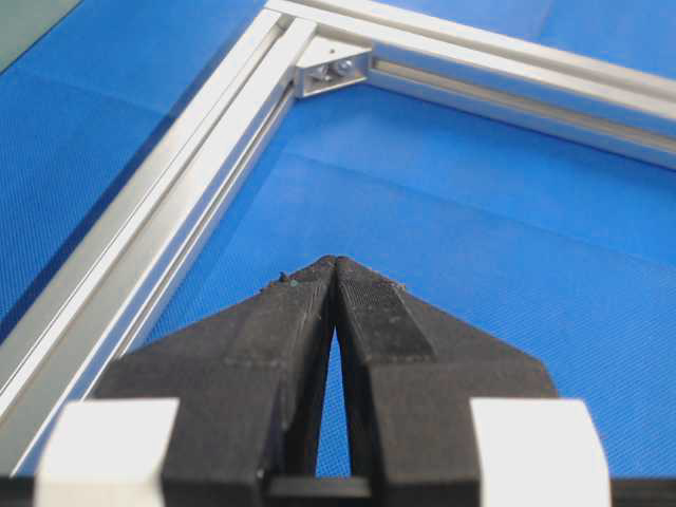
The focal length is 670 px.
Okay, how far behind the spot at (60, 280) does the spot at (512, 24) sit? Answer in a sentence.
The spot at (512, 24) sits deeper in the scene than the spot at (60, 280), by 0.164 metres.
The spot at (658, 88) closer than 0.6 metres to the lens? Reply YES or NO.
YES
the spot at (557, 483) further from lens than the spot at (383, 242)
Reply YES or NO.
NO
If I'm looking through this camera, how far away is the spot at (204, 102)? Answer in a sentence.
From the lens, the spot at (204, 102) is about 0.296 metres away.
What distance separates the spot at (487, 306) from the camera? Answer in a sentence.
The estimated depth of the spot at (487, 306) from the camera is 0.267 metres.
